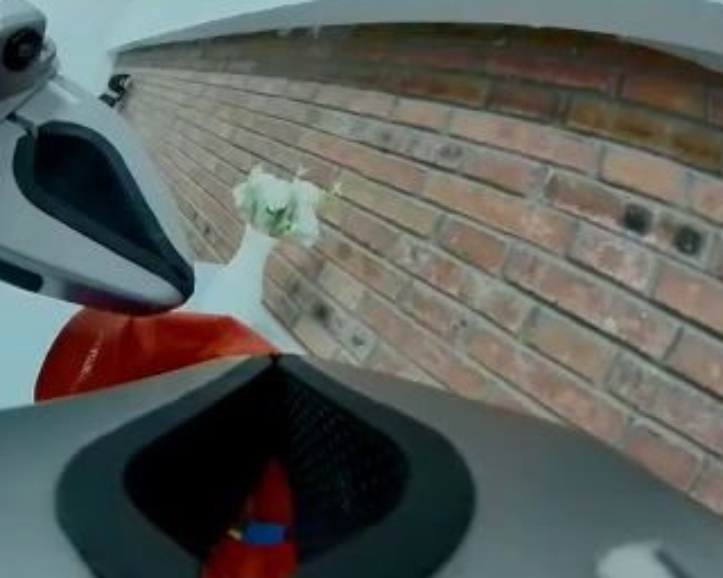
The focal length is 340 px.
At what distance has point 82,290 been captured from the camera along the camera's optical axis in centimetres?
10.0

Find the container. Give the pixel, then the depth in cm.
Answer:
[129,353], 17.1 cm

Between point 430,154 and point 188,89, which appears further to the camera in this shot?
point 188,89

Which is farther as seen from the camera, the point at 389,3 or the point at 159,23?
the point at 159,23

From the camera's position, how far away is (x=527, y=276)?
48.1 centimetres

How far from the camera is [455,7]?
0.437 m

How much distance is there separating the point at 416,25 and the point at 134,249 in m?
0.705

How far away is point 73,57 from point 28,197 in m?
3.782

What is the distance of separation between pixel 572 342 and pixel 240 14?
1.067 meters

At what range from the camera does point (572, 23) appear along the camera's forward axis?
1.212 feet

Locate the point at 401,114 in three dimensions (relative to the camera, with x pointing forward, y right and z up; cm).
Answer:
(59.3, 8.6, 32.1)

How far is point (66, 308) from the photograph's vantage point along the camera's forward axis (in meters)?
0.393

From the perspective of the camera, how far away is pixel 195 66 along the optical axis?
114.5 cm

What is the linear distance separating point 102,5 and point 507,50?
3.768 meters

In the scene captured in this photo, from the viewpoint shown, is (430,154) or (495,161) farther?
(430,154)

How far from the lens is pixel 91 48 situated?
2.043 m

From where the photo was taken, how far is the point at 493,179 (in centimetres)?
50.4

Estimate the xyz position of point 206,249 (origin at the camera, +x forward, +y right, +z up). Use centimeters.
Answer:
(94.2, -45.3, 10.3)
